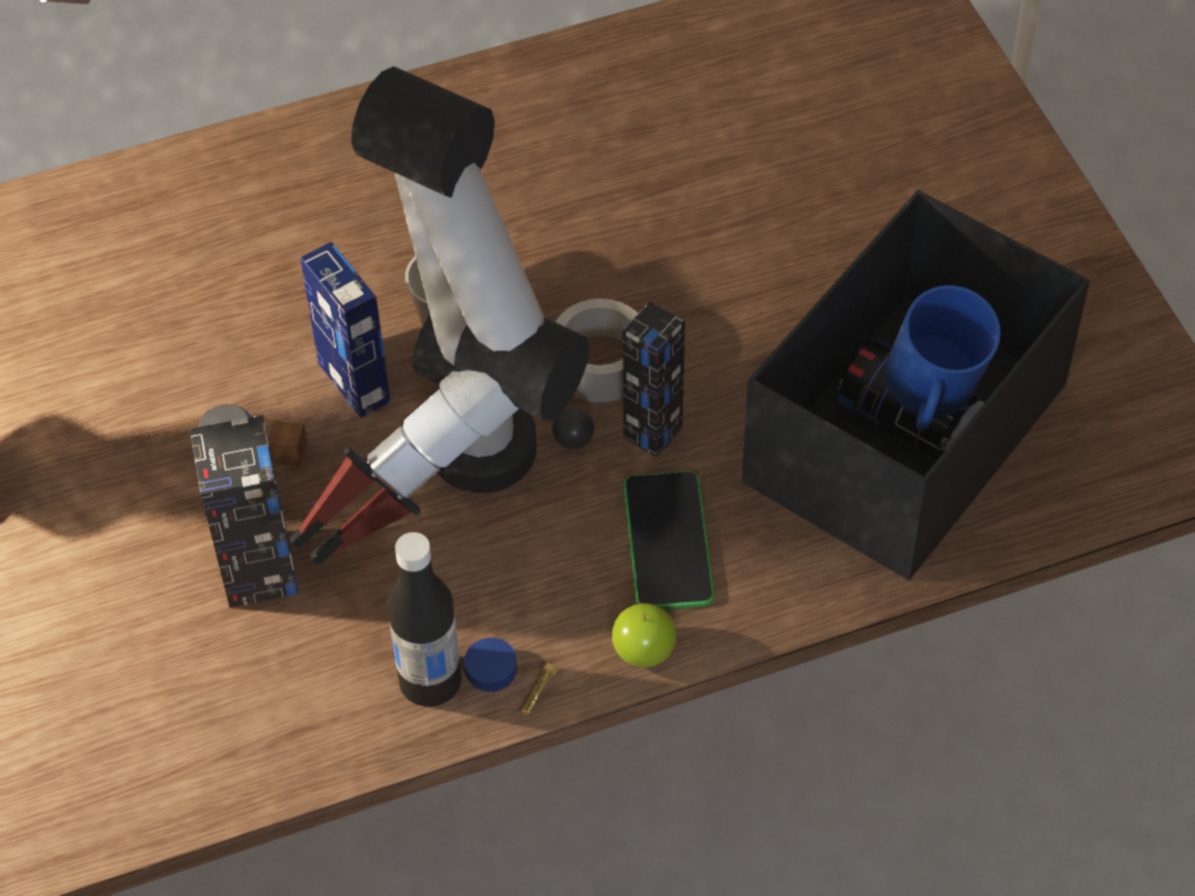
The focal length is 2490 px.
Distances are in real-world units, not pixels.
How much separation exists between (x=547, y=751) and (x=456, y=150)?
127.6cm

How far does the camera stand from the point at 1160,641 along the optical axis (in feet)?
10.680

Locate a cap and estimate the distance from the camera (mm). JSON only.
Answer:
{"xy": [490, 664], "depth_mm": 2375}

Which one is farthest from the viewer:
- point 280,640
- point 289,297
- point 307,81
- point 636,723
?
point 307,81

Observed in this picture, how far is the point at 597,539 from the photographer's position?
2479mm

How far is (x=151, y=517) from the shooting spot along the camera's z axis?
2501 mm

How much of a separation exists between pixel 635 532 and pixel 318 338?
1.279 feet

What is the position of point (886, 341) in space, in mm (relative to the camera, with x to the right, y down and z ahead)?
(303, -111, 2615)

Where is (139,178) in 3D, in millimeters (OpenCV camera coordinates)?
(-508, -299, 2767)

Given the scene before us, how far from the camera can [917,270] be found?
8.534 ft

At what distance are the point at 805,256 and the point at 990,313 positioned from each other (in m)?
0.349

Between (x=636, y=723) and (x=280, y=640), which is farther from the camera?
(x=636, y=723)

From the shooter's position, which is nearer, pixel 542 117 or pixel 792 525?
pixel 792 525

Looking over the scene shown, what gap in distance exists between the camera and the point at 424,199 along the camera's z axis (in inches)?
82.78

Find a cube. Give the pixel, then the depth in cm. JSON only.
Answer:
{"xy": [287, 442], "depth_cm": 251.4}

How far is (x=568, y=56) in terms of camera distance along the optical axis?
2868 millimetres

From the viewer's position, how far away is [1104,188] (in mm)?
3714

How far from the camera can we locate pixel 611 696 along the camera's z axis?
2.374 meters

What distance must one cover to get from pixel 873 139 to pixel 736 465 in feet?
1.558
